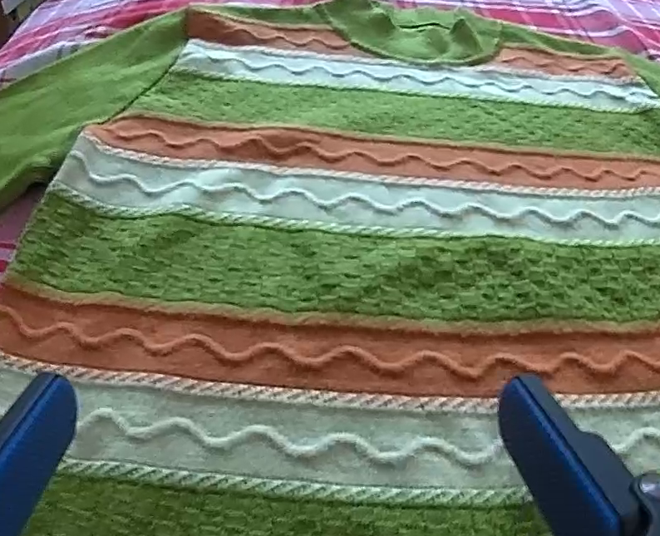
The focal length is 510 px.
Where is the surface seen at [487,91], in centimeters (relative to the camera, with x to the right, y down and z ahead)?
(10.8, -11.6, 31.7)

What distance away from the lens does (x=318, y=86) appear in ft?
1.034

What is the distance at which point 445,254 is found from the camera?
0.734 ft

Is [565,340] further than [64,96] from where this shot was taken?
No

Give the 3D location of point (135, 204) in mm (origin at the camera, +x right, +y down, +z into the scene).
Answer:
(-97, -31, 240)

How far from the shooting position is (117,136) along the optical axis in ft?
0.855

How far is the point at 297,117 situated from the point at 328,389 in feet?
0.565

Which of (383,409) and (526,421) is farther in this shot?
(383,409)

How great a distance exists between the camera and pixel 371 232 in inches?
9.17

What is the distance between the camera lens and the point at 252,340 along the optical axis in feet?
0.650

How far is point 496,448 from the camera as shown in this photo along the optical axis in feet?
0.564

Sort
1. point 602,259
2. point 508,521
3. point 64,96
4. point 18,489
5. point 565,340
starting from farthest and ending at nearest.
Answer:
point 64,96 > point 602,259 > point 565,340 > point 508,521 > point 18,489

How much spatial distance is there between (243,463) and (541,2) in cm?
48.5

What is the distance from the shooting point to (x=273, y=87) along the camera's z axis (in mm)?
312

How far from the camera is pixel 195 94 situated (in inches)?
11.70

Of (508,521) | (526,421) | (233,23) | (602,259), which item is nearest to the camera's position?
(526,421)

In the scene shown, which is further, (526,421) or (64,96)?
(64,96)

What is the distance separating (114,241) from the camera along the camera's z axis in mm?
225

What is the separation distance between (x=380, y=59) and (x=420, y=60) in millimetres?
29

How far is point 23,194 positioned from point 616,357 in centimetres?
30.6

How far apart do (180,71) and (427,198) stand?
0.184 metres

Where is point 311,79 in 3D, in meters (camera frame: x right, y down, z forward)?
(-0.011, -0.125, 0.322)

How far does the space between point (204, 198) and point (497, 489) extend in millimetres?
183
